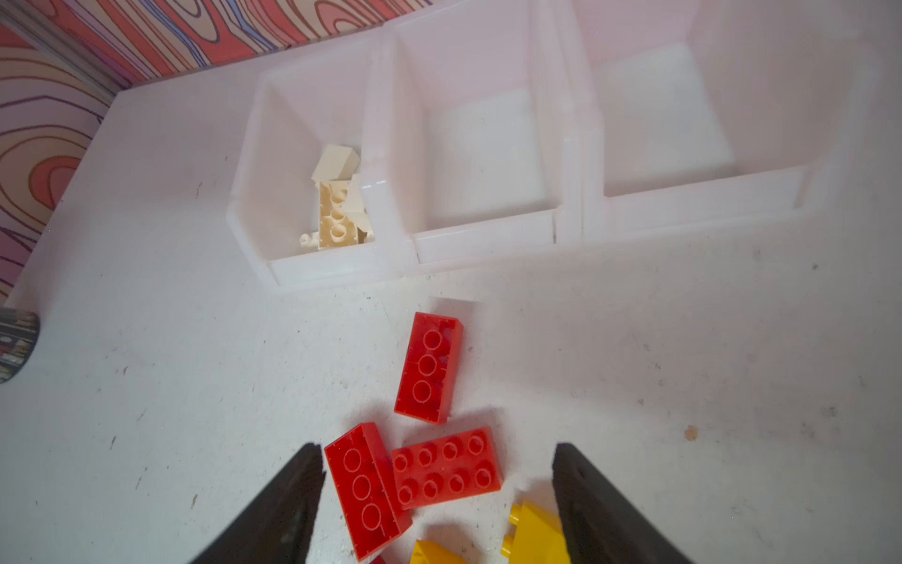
- the red lego @ 437,333 est. width: 0.036m
- the small cream-white brick @ 339,159 camera distance: 0.304m
